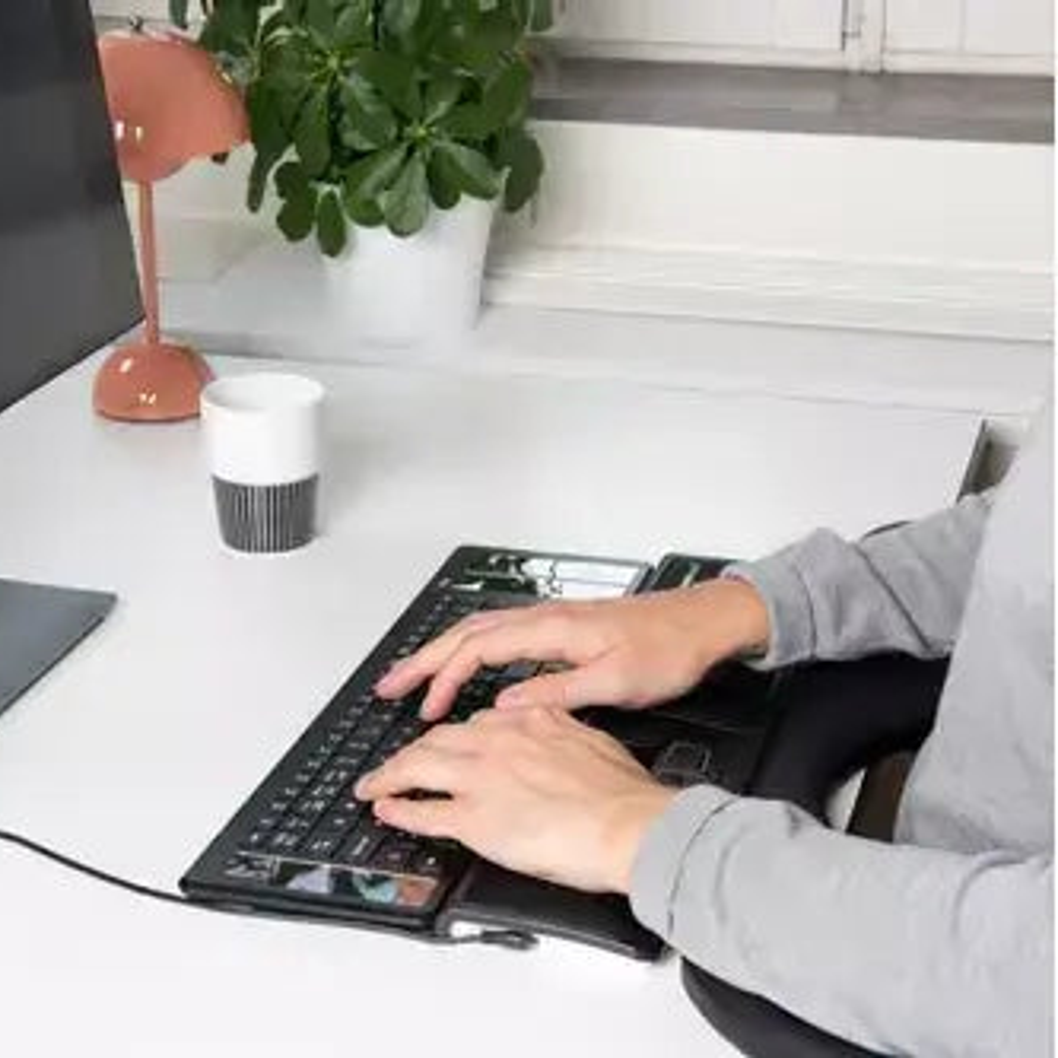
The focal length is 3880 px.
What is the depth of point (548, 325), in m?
2.914
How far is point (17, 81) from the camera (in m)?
2.251
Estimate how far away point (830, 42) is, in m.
3.089
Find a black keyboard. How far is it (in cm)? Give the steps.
Pixel: (360, 738)
Edges: (258, 903), (544, 554)
Size in pixels = sqrt((544 - 258)^2 + (903 - 554)^2) = 451 px
Physical size ≈ 23.1 cm
Distance = focal length * physical size / size in pixels = 3880 * 23.1 / 451 = 198.7 cm
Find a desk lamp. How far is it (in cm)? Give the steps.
Pixel: (154, 150)
Edges: (147, 420), (169, 36)
Size in pixels = sqrt((169 - 147)^2 + (420 - 36)^2) = 385 px
Physical size ≈ 25.5 cm
Distance = focal length * physical size / size in pixels = 3880 * 25.5 / 385 = 257.0 cm
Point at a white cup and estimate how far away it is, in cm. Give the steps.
Pixel: (265, 459)
Edges: (262, 376), (268, 551)
Size in pixels = sqrt((268 - 262)^2 + (551 - 376)^2) = 175 px
Physical size ≈ 10.6 cm
Distance = focal length * physical size / size in pixels = 3880 * 10.6 / 175 = 235.0 cm
